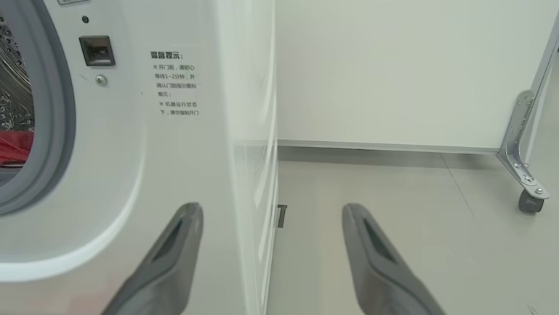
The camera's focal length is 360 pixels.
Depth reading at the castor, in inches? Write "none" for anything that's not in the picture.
30.6 inches
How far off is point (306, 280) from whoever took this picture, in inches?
24.5 inches
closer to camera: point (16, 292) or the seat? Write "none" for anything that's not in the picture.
none
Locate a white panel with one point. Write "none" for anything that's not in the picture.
(411, 29)
